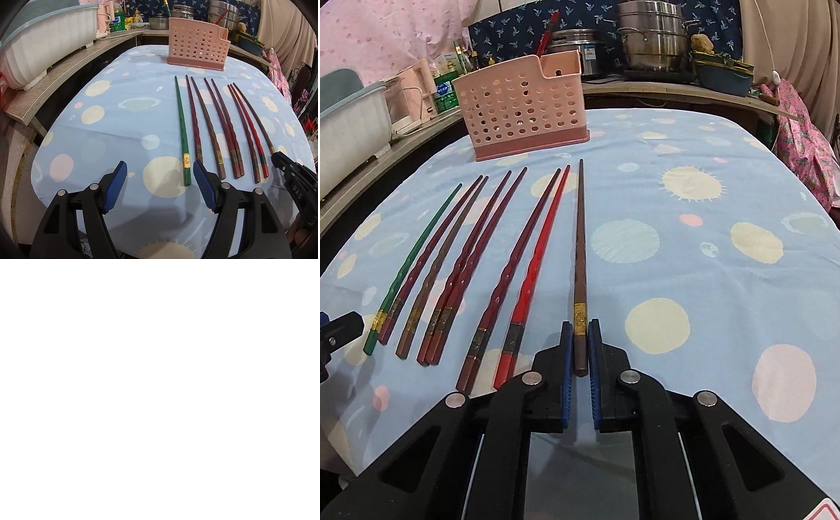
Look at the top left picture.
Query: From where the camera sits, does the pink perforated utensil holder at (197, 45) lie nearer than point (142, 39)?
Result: Yes.
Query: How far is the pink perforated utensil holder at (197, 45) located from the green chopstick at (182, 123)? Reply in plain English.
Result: 9.7 in
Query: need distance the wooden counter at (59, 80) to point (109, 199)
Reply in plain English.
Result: I'd say 10.0 in.
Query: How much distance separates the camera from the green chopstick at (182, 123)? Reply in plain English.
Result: The depth is 7.1 in.
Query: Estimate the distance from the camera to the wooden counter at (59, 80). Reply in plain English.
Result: Roughly 7.0 in.
